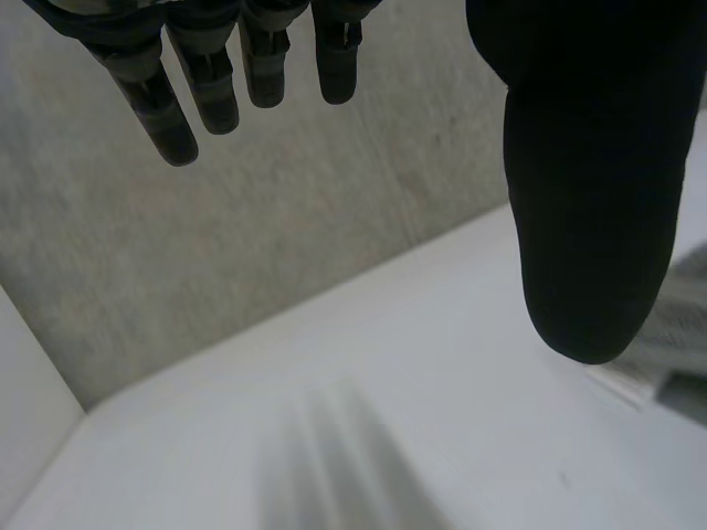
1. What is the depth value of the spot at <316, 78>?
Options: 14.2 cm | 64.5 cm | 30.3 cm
64.5 cm
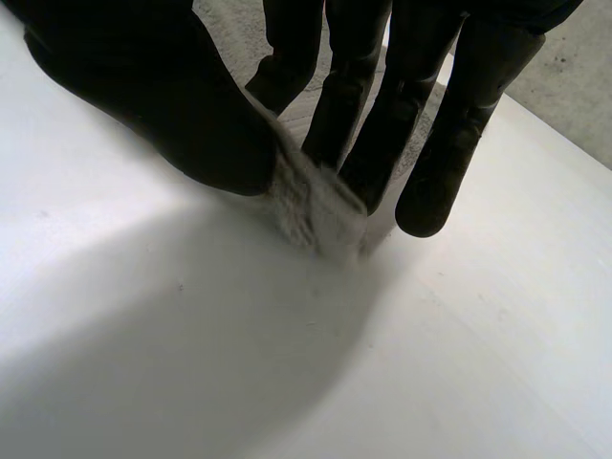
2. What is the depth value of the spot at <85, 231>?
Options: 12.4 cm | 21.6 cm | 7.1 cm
12.4 cm
